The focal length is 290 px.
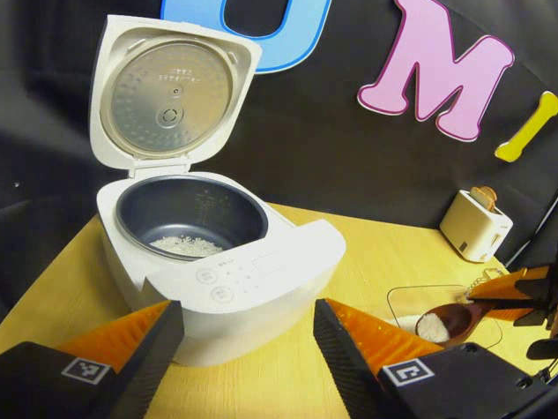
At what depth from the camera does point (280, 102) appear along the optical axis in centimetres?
49.9

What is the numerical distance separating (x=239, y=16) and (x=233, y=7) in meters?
0.02

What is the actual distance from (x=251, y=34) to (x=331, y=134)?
277 millimetres

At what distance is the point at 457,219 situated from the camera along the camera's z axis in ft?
2.47

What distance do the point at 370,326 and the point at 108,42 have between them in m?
0.37

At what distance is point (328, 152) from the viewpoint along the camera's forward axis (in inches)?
23.44

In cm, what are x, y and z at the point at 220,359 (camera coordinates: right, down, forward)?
(-6.1, 20.0, 28.3)

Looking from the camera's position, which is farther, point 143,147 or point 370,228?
point 370,228

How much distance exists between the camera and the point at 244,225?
44.0 cm

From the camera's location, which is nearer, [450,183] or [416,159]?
[416,159]

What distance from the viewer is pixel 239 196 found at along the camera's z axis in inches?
17.36

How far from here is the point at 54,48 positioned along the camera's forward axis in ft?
1.11

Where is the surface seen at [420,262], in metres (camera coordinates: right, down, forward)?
(0.365, 0.161, 0.654)

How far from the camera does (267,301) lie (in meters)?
0.21

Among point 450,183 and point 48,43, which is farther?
point 450,183

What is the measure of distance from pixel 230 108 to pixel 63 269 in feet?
1.34

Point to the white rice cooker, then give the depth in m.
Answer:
[216,279], 0.216 m

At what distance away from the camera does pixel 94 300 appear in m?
0.32
